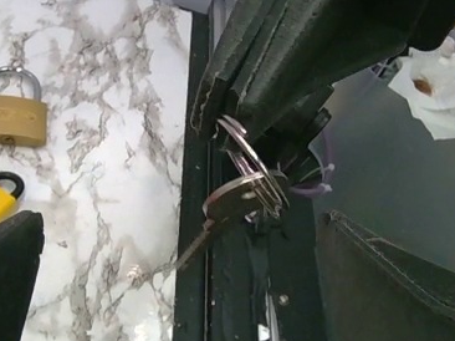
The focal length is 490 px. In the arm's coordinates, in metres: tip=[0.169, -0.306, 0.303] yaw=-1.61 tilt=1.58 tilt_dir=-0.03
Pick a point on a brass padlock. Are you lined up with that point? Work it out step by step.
Brass padlock: pixel (5, 120)
Going straight down, the gripper lands at: (177, 224)
Gap right in the picture ~ -0.102 m
Gap up in the picture ~ 0.254 m
Picture right, in the arm's axes = (cos(yaw), sin(yaw)) = (cos(-1.61), sin(-1.61)) = (-0.039, -0.999)
Picture up, in the arm's axes = (-sin(yaw), cos(yaw)) = (0.999, -0.039)
Move = gap right * picture right + gap up * picture up = -0.102 * (-0.039, -0.999) + 0.254 * (0.999, -0.039) = (0.258, 0.092) m
New position = tip + move = (0.169, -0.306) + (0.258, 0.092) = (0.427, -0.214) m
Length of the move = sqrt(0.258**2 + 0.092**2) = 0.274 m
Lined up (within 0.02 m)? 0.274 >= 0.02, so no
